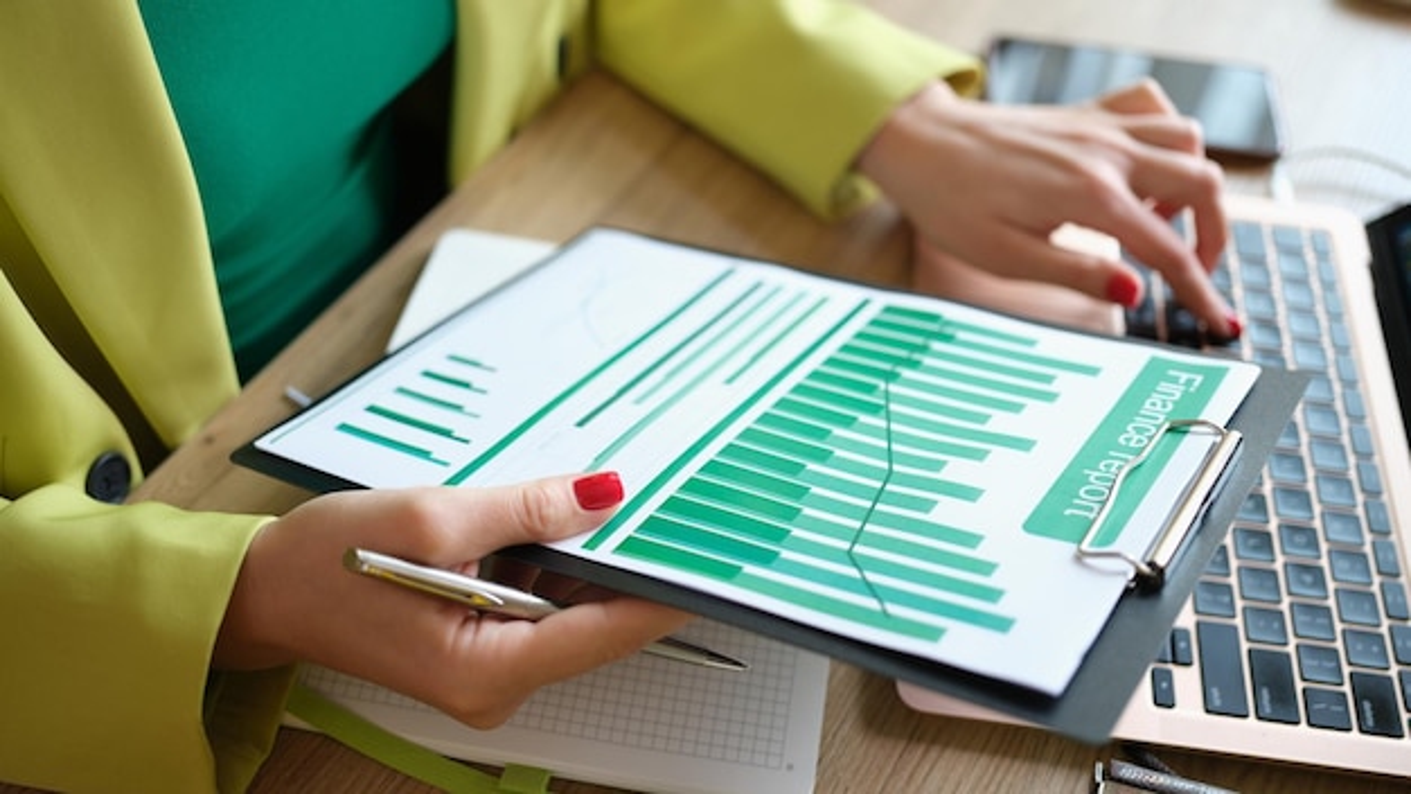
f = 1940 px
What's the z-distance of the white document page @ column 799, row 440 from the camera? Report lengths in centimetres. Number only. 63.1
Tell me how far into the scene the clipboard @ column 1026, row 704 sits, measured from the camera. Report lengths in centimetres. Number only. 54.0
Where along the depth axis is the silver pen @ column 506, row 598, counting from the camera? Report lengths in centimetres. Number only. 59.4
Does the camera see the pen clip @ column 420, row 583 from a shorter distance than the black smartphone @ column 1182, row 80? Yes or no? Yes
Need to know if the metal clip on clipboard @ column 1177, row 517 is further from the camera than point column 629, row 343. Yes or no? No
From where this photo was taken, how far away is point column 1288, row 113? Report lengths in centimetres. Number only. 92.5
